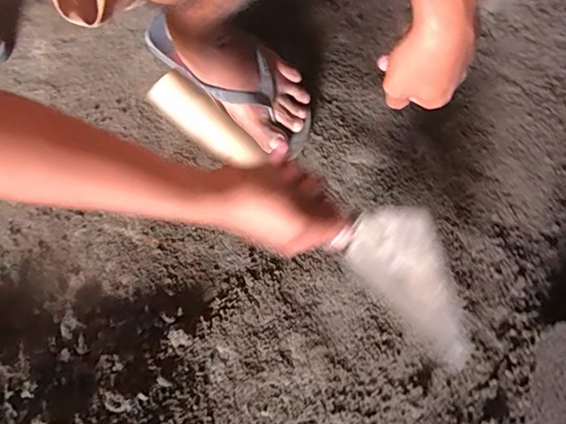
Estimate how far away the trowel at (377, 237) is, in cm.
42.8
